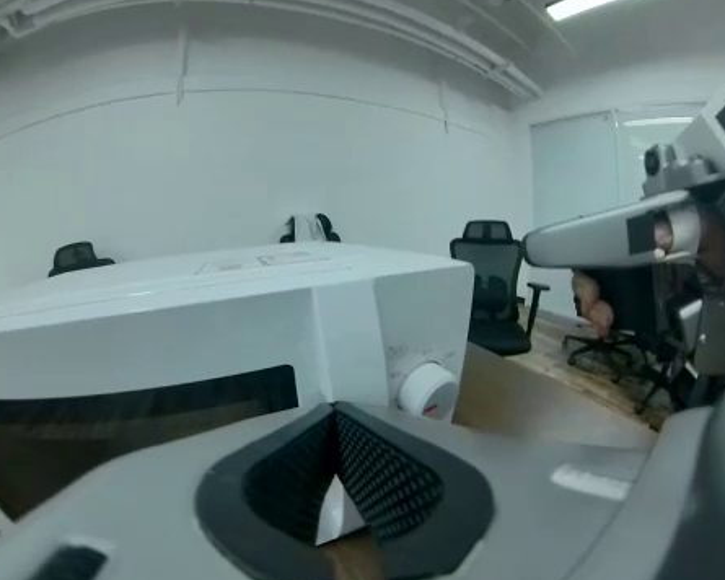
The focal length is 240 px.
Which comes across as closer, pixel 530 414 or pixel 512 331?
pixel 530 414

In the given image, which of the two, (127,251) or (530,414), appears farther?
(127,251)

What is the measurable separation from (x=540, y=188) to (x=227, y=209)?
3.488m

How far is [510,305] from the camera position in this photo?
1.636 meters

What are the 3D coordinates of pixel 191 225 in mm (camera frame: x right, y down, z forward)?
(-1190, -457, 1443)

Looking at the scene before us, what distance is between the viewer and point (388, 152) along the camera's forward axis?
2060mm

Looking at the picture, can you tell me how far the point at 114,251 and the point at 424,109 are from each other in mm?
2995

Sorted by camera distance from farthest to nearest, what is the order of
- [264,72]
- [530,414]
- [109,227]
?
[264,72] → [109,227] → [530,414]

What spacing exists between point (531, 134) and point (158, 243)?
13.636 feet

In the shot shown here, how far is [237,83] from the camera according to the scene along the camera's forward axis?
134.9cm

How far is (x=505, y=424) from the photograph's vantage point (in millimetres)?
330

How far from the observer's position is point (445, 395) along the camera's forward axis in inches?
6.35

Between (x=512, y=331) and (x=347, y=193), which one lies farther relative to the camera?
(x=347, y=193)

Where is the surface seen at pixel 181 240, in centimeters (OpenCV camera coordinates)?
(-126.1, -35.2, 143.0)

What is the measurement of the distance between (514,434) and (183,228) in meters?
1.949

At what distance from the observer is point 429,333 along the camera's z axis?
0.161 m

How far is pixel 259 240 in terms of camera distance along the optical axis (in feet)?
5.587

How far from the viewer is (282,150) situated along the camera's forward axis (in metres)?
1.636

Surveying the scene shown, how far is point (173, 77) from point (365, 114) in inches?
62.18

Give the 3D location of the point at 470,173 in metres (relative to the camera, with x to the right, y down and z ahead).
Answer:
(1.255, -1.314, 2.597)

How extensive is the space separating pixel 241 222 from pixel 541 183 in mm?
3407

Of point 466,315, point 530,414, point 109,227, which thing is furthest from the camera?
point 109,227

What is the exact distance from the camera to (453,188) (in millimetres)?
2513
